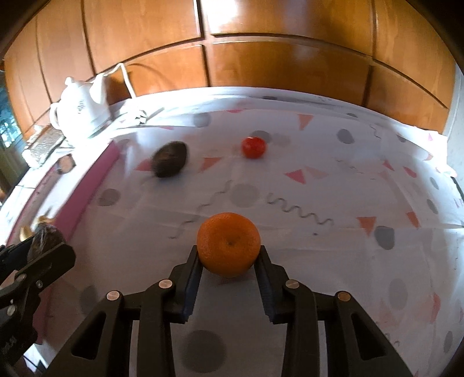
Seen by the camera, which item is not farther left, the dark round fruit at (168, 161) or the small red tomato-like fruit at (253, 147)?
the small red tomato-like fruit

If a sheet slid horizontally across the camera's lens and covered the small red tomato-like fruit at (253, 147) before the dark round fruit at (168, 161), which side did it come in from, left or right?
right

